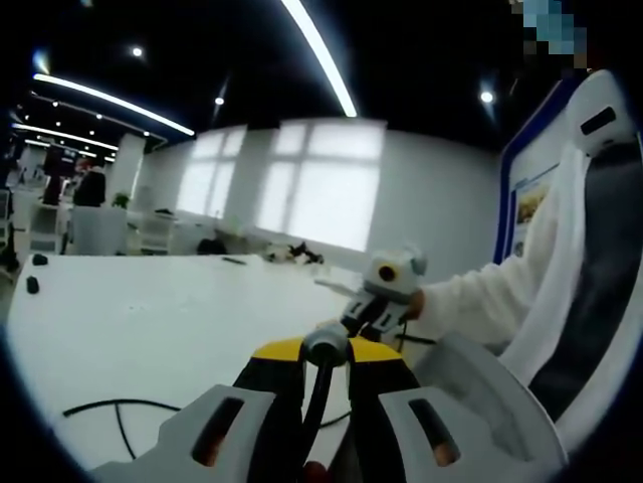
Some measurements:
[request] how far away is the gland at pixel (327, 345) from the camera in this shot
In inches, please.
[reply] That's 4.0 inches.
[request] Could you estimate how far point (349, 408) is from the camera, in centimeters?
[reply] Around 31.4 centimeters.
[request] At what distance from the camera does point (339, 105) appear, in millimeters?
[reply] Around 2420 millimeters.
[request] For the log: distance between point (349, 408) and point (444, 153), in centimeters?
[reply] Somewhere around 258.8 centimeters.
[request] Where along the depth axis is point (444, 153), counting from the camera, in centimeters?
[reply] Point (444, 153) sits about 204.3 centimeters away.
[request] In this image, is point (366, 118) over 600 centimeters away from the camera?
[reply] no
